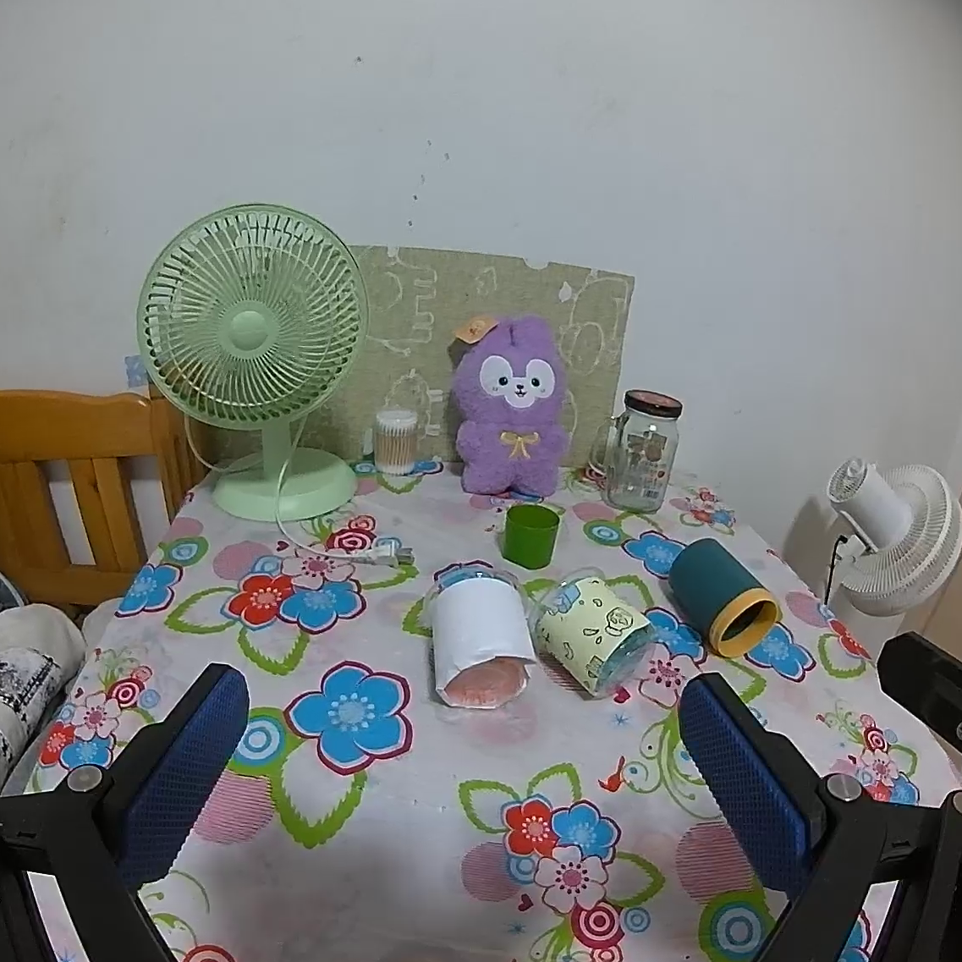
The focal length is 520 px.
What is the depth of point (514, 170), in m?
0.544
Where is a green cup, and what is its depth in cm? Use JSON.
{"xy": [532, 526], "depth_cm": 52.5}
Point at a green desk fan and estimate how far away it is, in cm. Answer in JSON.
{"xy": [250, 320], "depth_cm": 39.7}
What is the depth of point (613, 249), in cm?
60.7
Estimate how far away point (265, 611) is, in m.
0.412
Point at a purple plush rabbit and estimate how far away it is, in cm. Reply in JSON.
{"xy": [508, 385], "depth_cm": 60.3}
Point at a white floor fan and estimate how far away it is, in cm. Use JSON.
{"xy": [904, 514], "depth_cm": 64.5}
